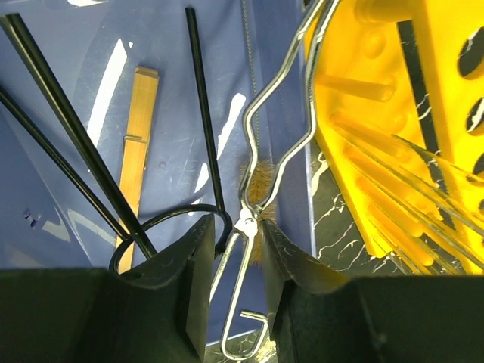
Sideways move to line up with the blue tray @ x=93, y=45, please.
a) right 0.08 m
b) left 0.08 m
b
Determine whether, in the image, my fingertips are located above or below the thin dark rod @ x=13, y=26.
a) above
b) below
b
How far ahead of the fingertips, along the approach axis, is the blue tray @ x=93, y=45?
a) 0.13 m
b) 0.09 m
b
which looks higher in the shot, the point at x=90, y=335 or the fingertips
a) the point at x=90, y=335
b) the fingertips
b
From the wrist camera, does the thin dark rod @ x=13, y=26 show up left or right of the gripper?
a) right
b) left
b
